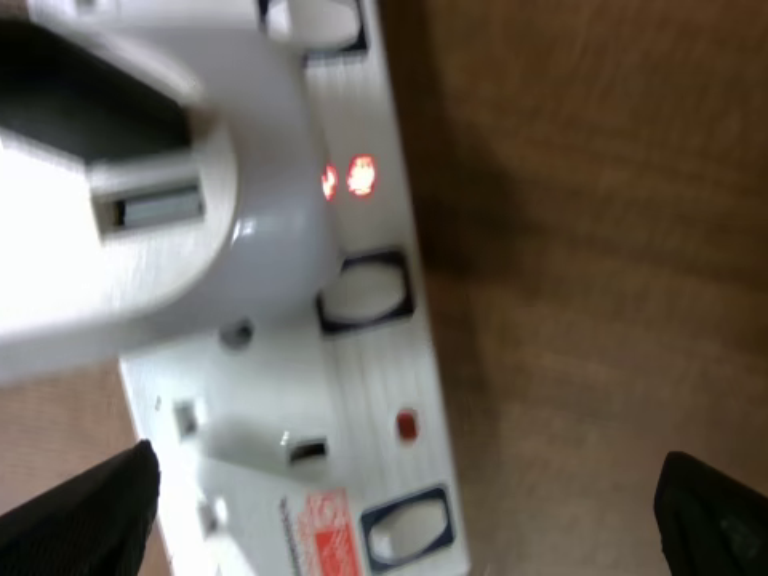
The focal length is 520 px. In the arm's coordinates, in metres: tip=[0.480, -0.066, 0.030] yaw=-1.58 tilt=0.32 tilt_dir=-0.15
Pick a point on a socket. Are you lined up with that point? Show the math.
Socket: pixel (365, 416)
Spot straight below the gripper: (403, 443)
Error right in the picture ≈ -0.008 m
Error up in the picture ≈ 0.006 m
Picture right, in the arm's axes = (cos(yaw), sin(yaw)) = (cos(-1.58), sin(-1.58)) = (-0.009, -1.000)
Picture up, in the arm's axes = (-sin(yaw), cos(yaw)) = (1.000, -0.009)
Move = error right * picture right + error up * picture up = -0.008 * (-0.009, -1.000) + 0.006 * (1.000, -0.009) = (0.006, 0.008) m
Goal = tip + move = (0.480, -0.066) + (0.006, 0.008) = (0.486, -0.058) m
Length of the move = sqrt(0.006^2 + 0.008^2) = 0.010 m
Lined up (within 0.02 m)? 0.010 < 0.02, so yes
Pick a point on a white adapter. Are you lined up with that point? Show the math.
White adapter: pixel (77, 176)
Spot straight below the gripper: (403, 443)
Error right in the picture ≈ -0.044 m
Error up in the picture ≈ 0.052 m
Picture right, in the arm's axes = (cos(yaw), sin(yaw)) = (cos(-1.58), sin(-1.58)) = (-0.009, -1.000)
Picture up, in the arm's axes = (-sin(yaw), cos(yaw)) = (1.000, -0.009)
Move = error right * picture right + error up * picture up = -0.044 * (-0.009, -1.000) + 0.052 * (1.000, -0.009) = (0.052, 0.044) m
Goal = tip + move = (0.480, -0.066) + (0.052, 0.044) = (0.532, -0.022) m
Length of the move = sqrt(0.052^2 + 0.044^2) = 0.068 m
Lined up (within 0.02 m)? 0.068 >= 0.02, so no
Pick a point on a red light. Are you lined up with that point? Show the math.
Red light: pixel (365, 176)
Spot straight below the gripper: (403, 443)
Error right in the picture ≈ -0.009 m
Error up in the picture ≈ 0.055 m
Picture right, in the arm's axes = (cos(yaw), sin(yaw)) = (cos(-1.58), sin(-1.58)) = (-0.009, -1.000)
Picture up, in the arm's axes = (-sin(yaw), cos(yaw)) = (1.000, -0.009)
Move = error right * picture right + error up * picture up = -0.009 * (-0.009, -1.000) + 0.055 * (1.000, -0.009) = (0.055, 0.009) m
Goal = tip + move = (0.480, -0.066) + (0.055, 0.009) = (0.535, -0.057) m
Length of the move = sqrt(0.055^2 + 0.009^2) = 0.056 m
Lined up (within 0.02 m)? 0.056 >= 0.02, so no
